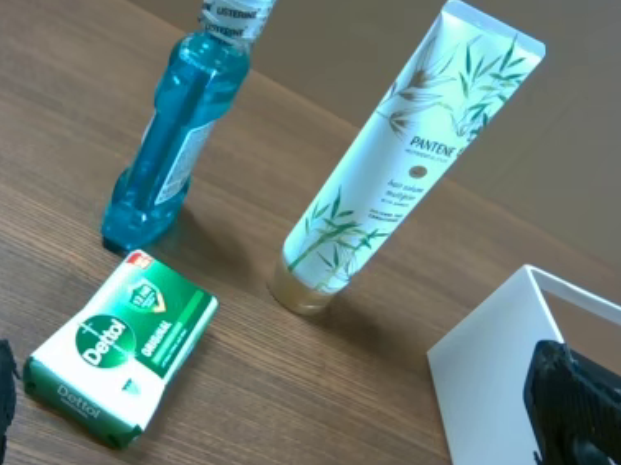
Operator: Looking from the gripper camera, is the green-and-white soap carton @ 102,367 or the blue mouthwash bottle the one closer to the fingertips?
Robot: the green-and-white soap carton
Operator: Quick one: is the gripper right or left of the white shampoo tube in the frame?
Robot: left
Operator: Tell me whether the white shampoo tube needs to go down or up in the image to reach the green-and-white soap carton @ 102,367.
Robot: down
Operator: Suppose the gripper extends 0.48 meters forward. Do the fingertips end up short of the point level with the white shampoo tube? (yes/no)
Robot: no
